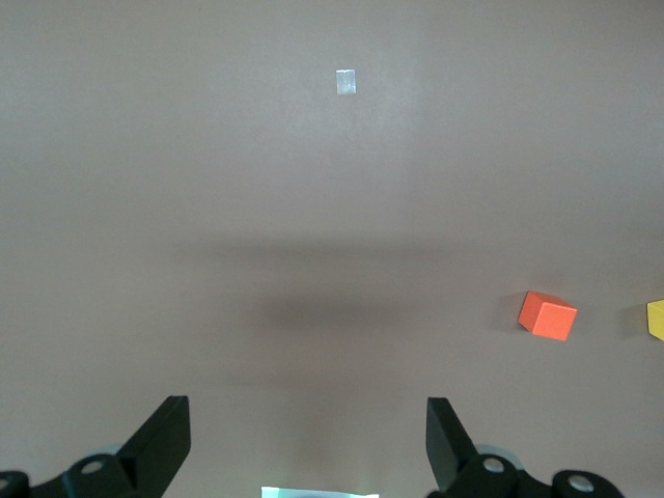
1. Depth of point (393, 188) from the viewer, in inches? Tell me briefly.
Point (393, 188) lies at roughly 21.7 in from the camera.
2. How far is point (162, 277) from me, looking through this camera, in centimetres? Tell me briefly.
Measured from the camera, point (162, 277) is 58.4 cm away.
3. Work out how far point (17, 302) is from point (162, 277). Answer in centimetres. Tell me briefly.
Point (17, 302) and point (162, 277) are 22.6 cm apart.
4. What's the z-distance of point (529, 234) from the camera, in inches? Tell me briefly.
Along the camera's viewing axis, point (529, 234) is 22.3 in out.
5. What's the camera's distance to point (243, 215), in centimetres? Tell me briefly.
Measured from the camera, point (243, 215) is 56.2 cm away.
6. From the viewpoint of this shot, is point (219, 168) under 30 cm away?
Nope
